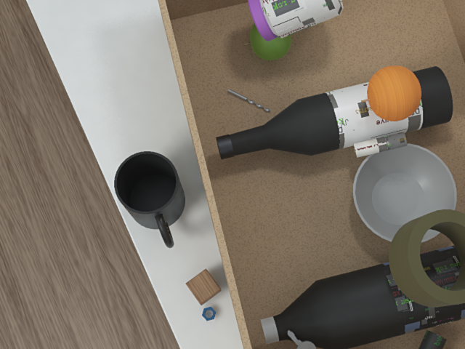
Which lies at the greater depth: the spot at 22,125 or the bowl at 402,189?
spot at 22,125
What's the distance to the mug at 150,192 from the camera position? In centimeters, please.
94.7
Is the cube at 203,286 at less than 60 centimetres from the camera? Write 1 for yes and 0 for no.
0
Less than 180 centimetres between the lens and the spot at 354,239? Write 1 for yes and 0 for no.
1
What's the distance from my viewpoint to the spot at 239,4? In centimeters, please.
101.1
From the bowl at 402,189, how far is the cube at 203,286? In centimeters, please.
29.2
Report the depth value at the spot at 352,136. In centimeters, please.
90.3
